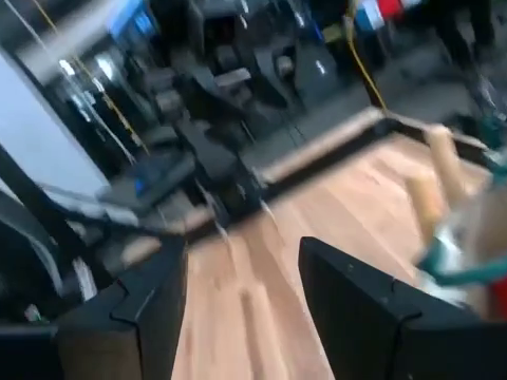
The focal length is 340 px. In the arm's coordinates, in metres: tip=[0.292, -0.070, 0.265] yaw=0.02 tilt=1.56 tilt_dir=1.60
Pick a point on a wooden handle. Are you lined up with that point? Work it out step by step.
Wooden handle: at (438, 135)
Spot straight below the gripper: below the picture
Gap right in the picture ≈ 0.150 m
Gap up in the picture ≈ 0.187 m
Picture right, in the arm's axes = (cos(yaw), sin(yaw)) = (cos(0.02), sin(0.02)) = (1.000, 0.020)
Picture up, in the arm's axes = (-sin(yaw), cos(yaw)) = (-0.020, 1.000)
Move = gap right · picture right + gap up · picture up = 0.150 · (1.000, 0.020) + 0.187 · (-0.020, 1.000) = (0.146, 0.190) m
New position = tip + move = (0.292, -0.070) + (0.146, 0.190) = (0.438, 0.120) m
Length of the move = √(0.146² + 0.190²) = 0.240 m
Lined up (within 0.02 m)? 0.240 ≥ 0.02, so no
